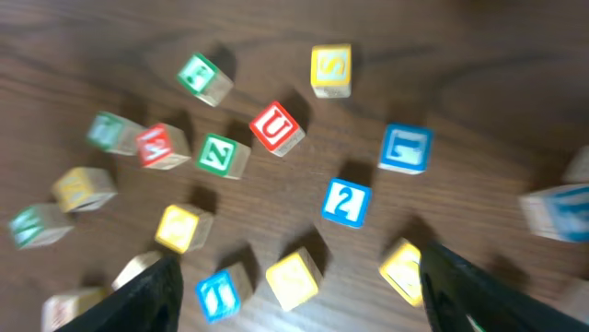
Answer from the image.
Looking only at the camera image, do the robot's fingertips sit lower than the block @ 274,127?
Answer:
yes
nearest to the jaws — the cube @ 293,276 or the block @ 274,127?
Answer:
cube
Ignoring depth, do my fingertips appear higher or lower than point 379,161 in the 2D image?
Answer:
lower
